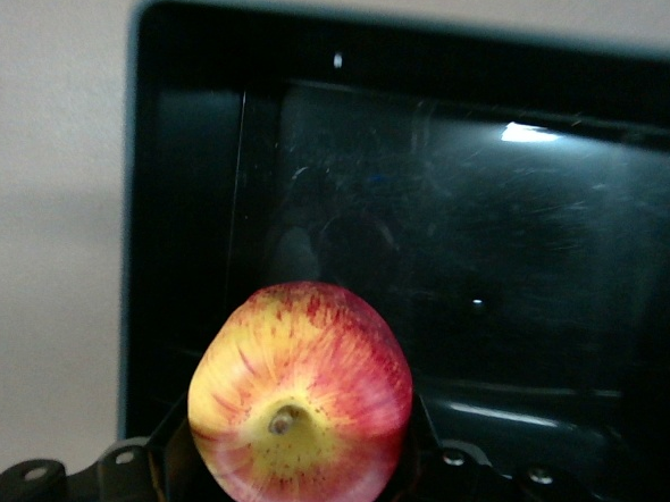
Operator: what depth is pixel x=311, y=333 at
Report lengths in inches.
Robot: Maybe 4.9 in.
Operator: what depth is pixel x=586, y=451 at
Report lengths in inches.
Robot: Maybe 10.4 in.
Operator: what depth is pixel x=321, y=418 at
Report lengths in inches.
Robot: Maybe 4.7 in.
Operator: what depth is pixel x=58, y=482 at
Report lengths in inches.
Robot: Maybe 4.2 in.
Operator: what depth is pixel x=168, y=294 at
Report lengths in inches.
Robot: Maybe 8.0 in.
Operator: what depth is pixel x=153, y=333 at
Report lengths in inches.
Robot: Maybe 7.7 in.
